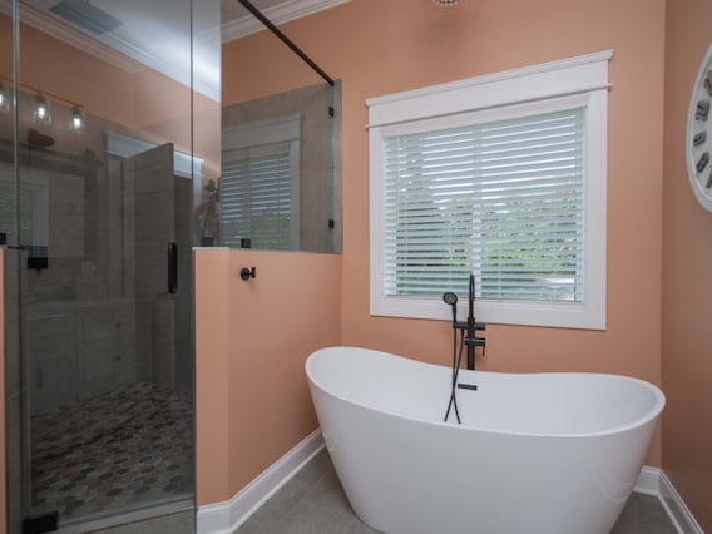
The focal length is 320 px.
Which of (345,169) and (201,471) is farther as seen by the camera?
(345,169)

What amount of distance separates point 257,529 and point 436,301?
1479mm

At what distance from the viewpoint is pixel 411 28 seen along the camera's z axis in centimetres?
207

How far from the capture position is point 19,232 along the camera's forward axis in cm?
139

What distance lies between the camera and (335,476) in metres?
1.78

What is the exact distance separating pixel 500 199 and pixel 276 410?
5.79 feet

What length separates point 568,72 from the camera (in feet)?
5.46

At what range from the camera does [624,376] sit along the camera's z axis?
4.85 ft

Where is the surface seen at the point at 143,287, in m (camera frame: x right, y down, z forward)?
(-1.21, 0.12, 1.86)

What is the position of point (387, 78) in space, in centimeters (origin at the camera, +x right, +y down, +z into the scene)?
(22, -128, 213)

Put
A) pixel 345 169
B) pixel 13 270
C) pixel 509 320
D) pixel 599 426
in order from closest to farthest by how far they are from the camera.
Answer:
1. pixel 13 270
2. pixel 599 426
3. pixel 509 320
4. pixel 345 169

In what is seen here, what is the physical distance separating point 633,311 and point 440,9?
2.12 m

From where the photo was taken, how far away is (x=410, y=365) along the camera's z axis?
6.19 ft

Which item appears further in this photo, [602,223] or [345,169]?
[345,169]

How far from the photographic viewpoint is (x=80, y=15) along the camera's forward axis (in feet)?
5.57

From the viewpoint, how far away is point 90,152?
1.80m

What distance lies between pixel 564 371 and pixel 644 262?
2.32 ft

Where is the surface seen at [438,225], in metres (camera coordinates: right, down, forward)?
(0.54, -0.28, 2.05)

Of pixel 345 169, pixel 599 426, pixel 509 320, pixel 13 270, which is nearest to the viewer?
pixel 13 270

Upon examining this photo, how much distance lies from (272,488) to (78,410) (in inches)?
41.9

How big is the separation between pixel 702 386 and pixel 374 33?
103 inches

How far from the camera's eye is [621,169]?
5.23 feet
